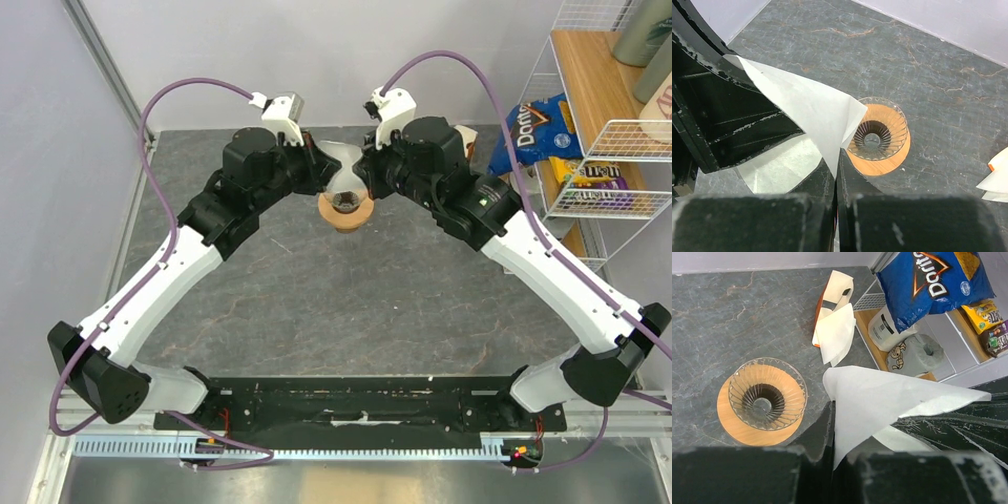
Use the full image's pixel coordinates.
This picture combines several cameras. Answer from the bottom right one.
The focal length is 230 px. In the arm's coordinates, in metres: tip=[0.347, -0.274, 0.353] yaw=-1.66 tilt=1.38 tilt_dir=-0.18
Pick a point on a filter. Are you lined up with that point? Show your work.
Filter: at (875, 398)
Spot straight below the gripper: (836, 407)
Error right in the picture ≈ 0.002 m
Error up in the picture ≈ -0.009 m, after correcting for the viewing angle (in raw pixels, the point is above the landing spot)
Picture right, in the arm's axes = (cos(yaw), sin(yaw)) = (cos(-1.66), sin(-1.66)) = (-0.089, -0.996)
Picture up, in the arm's axes = (-sin(yaw), cos(yaw)) = (0.996, -0.089)
Move = error right × picture right + error up × picture up = 0.002 × (-0.089, -0.996) + (-0.009) × (0.996, -0.089) = (-0.009, -0.001) m
New position = tip + move = (0.347, -0.274) + (-0.009, -0.001) = (0.338, -0.275) m
Distance to move = √((-0.009)² + (-0.001)²) = 0.009 m
Lined up (within 0.02 m)? 0.009 < 0.02, so yes
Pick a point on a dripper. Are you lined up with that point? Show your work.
Dripper: at (765, 396)
Spot straight below the gripper: (836, 407)
Error right in the picture ≈ -0.025 m
Error up in the picture ≈ 0.079 m
Picture right, in the arm's axes = (cos(yaw), sin(yaw)) = (cos(-1.66), sin(-1.66)) = (-0.089, -0.996)
Picture up, in the arm's axes = (-sin(yaw), cos(yaw)) = (0.996, -0.089)
Move = error right × picture right + error up × picture up = -0.025 × (-0.089, -0.996) + 0.079 × (0.996, -0.089) = (0.081, 0.018) m
New position = tip + move = (0.347, -0.274) + (0.081, 0.018) = (0.428, -0.256) m
Distance to move = √(0.081² + 0.018²) = 0.083 m
Lined up (within 0.02 m)? 0.083 ≥ 0.02, so no
